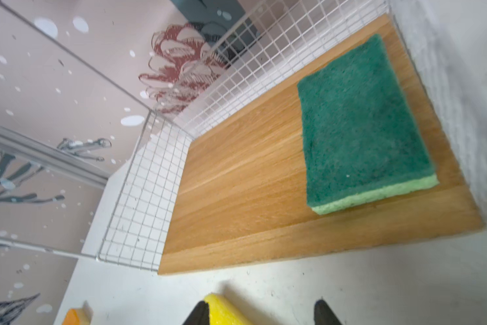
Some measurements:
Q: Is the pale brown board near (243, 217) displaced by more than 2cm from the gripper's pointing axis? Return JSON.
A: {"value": true}
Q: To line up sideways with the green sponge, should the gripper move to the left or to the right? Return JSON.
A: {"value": "right"}
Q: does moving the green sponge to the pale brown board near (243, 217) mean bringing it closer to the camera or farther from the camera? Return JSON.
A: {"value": "farther"}
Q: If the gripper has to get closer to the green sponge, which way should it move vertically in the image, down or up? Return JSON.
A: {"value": "up"}
